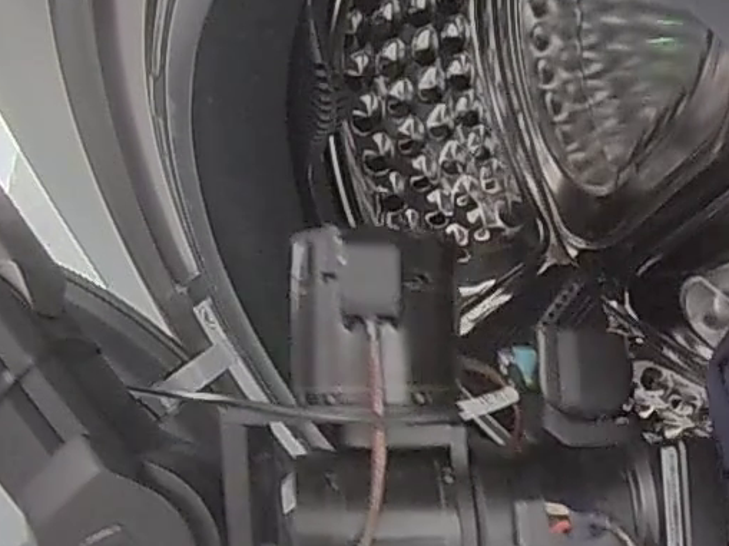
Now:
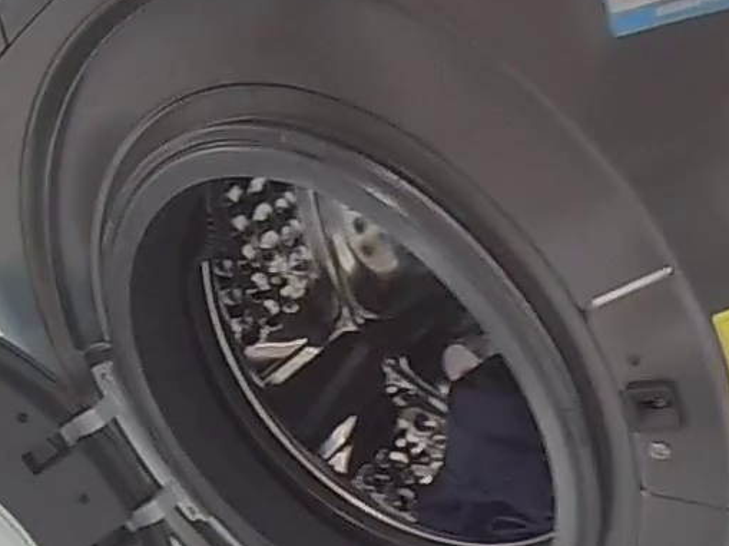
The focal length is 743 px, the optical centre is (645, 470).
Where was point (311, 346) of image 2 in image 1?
[502, 289]
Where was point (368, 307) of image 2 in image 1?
[583, 234]
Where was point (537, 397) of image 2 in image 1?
out of view
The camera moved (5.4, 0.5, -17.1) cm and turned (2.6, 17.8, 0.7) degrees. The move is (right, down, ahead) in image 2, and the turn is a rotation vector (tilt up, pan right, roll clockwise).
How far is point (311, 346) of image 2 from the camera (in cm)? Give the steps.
Same point in image 1: (502, 289)
Lens distortion: too large to triangulate
Estimated depth ≈ 65.9 cm
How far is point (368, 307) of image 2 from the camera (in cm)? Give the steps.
Same point in image 1: (583, 234)
Lens distortion: too large to triangulate
Estimated depth ≈ 70.4 cm
